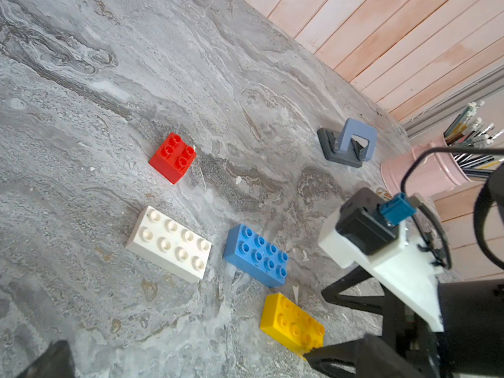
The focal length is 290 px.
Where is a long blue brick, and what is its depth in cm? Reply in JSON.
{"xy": [252, 253], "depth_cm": 27.2}
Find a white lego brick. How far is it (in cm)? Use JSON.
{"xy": [160, 239], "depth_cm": 22.1}
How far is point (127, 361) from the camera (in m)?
0.194
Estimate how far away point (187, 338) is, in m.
0.224
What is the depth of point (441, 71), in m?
0.676
